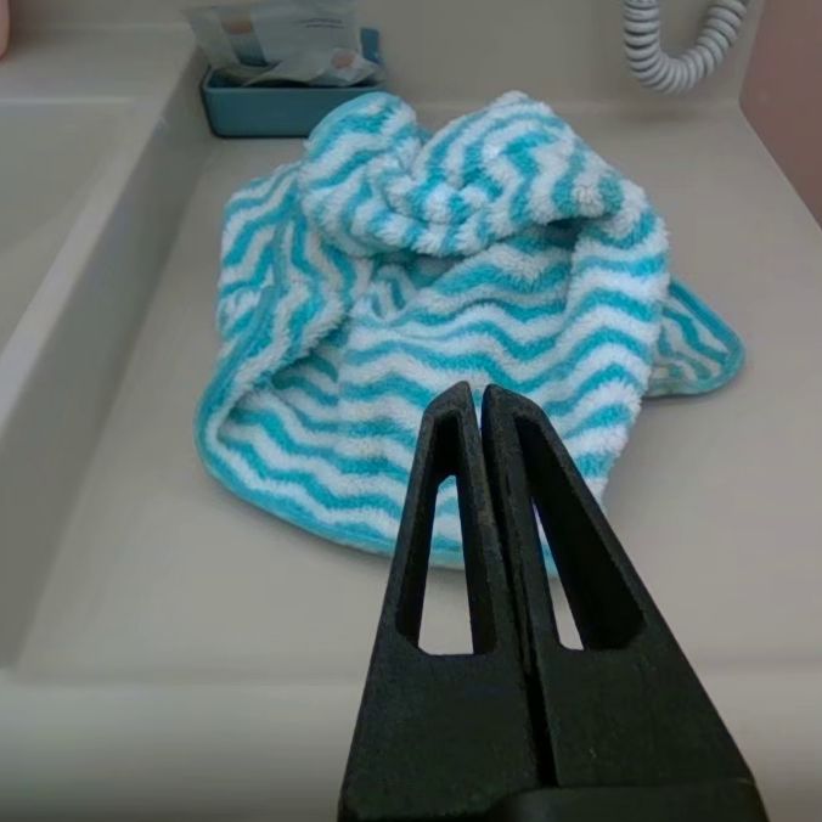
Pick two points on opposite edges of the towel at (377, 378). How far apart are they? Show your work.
Actual size ≈ 19.1 cm
Opposite edges: (238, 495), (620, 175)
Apparent size = sqrt((620 - 238)^2 + (495 - 175)^2) = 498 px
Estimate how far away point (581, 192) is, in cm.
29.9
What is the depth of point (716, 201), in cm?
44.4
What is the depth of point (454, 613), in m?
0.27
